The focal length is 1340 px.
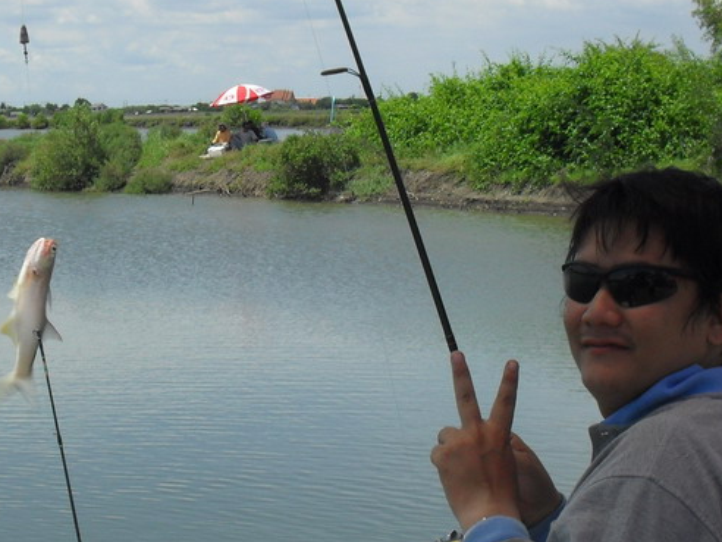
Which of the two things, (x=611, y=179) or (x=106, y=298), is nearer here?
(x=611, y=179)

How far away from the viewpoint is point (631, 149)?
27855 millimetres

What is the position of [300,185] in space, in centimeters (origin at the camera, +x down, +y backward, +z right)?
(-190, -3015, -137)

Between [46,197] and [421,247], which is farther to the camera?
[46,197]

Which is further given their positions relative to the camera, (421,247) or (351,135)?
(351,135)

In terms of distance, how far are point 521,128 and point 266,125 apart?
1395 cm

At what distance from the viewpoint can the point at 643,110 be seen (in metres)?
28.1

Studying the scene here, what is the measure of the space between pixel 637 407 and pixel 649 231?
216mm

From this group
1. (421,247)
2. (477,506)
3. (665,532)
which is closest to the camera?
(665,532)

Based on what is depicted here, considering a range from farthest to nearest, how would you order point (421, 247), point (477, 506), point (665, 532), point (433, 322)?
point (433, 322) > point (421, 247) > point (477, 506) > point (665, 532)

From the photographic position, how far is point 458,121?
3176 cm

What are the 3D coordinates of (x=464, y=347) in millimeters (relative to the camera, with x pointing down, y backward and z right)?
(662, -11645, 894)

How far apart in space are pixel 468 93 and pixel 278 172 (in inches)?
213

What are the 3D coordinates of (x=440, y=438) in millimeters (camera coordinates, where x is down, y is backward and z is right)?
(210, -1680, 100)

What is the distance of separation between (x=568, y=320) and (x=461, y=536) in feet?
1.01

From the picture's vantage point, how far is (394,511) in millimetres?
6772

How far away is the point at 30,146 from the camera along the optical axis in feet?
103

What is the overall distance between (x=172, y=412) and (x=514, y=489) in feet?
24.1

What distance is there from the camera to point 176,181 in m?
31.9

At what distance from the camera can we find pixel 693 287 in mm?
1607

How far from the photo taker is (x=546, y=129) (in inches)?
1132

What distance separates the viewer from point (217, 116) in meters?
38.4

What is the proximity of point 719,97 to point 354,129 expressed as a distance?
28.5ft
